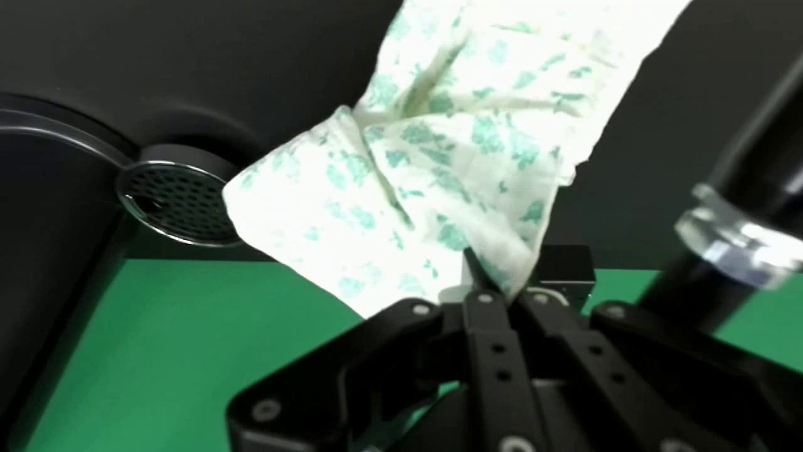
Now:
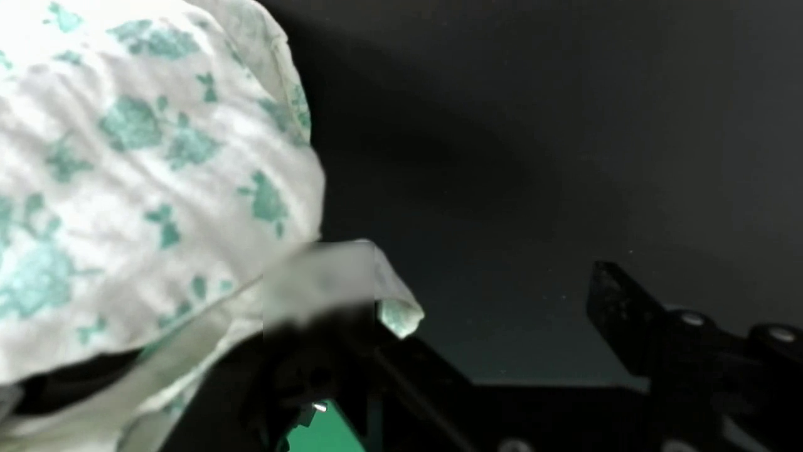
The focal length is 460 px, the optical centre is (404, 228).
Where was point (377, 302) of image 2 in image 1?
on the gripper
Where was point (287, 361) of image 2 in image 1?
on the gripper
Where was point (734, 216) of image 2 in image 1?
out of view
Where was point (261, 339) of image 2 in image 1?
on the gripper
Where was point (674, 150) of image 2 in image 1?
out of view
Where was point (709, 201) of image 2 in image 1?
out of view
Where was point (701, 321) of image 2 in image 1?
on the gripper
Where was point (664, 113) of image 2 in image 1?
out of view
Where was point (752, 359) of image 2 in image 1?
on the gripper
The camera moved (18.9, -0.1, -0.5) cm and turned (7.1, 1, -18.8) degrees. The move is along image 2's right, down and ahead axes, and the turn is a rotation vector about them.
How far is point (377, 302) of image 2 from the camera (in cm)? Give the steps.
Same point in image 1: it moves with the camera, so can't triangulate
Depth by eye: about 13.3 cm
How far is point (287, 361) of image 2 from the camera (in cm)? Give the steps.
Same point in image 1: it moves with the camera, so can't triangulate
Depth by eye: about 10.8 cm
